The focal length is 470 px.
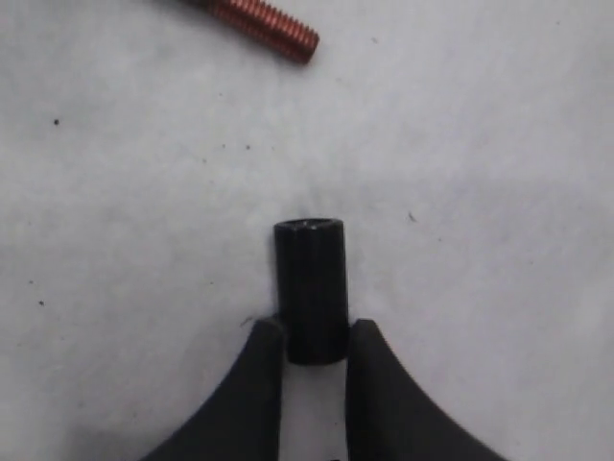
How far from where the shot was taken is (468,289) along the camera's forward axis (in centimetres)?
13.4

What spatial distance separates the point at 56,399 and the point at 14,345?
16 mm

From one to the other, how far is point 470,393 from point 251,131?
0.318 feet

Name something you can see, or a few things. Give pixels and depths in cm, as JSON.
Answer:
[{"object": "black sleeve", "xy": [309, 282], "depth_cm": 11.2}]

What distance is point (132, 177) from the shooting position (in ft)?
0.37

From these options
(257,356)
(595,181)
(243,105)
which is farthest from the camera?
(595,181)

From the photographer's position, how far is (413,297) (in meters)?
0.13

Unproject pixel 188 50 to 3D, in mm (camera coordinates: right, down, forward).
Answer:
(-29, -38, 113)

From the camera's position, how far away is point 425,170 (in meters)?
0.13

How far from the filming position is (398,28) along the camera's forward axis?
0.402ft

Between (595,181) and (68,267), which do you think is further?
(595,181)

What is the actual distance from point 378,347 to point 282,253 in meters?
0.03

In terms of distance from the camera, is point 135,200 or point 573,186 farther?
point 573,186

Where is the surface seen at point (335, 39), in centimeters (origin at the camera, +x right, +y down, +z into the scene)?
(0.6, -4.3, 12.0)

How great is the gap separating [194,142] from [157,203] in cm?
1.7

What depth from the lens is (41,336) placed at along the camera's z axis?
0.11 m

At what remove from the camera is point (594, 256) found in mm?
141

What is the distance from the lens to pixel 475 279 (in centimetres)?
13.4
